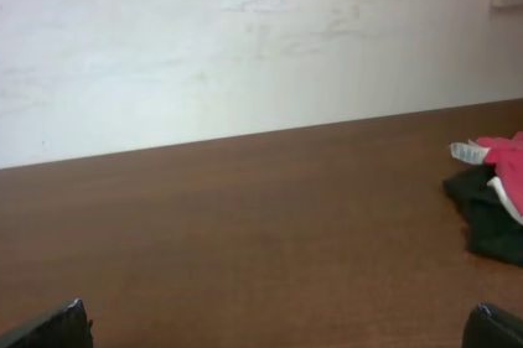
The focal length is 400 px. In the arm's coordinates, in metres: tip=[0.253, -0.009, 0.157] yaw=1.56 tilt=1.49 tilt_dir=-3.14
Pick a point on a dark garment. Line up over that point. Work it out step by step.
Dark garment: pixel (501, 242)
Going straight down, the gripper lands: below the image
Error right in the image ≈ 0.168 m
Error up in the image ≈ 0.204 m
Image right, in the arm's axes = (cos(yaw), sin(yaw)) = (cos(1.56), sin(1.56)) = (0.011, 1.000)
Image up, in the arm's axes = (-sin(yaw), cos(yaw)) = (-1.000, 0.011)
Move = error right × image right + error up × image up = 0.168 × (0.011, 1.000) + 0.204 × (-1.000, 0.011) = (-0.202, 0.170) m
Target = tip + move = (0.253, -0.009) + (-0.202, 0.170) = (0.051, 0.161) m
Length of the move = √((-0.202)² + 0.170²) = 0.264 m
Already lined up (within 0.02 m)? 0.264 ≥ 0.02, so no
